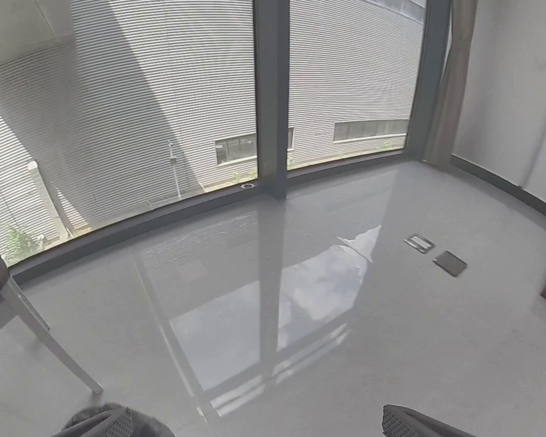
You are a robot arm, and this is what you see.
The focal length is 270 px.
Find out if point (x=147, y=309) is farther than 400 mm from the camera

yes

Give me the range from the camera to point (x=433, y=410). A rough figure will do.

508 mm

Hey, which is nearer the camera, point (x=322, y=61) or point (x=318, y=252)?

point (x=318, y=252)

What's the depth to point (x=107, y=344)? A rough figure will do.

655 mm

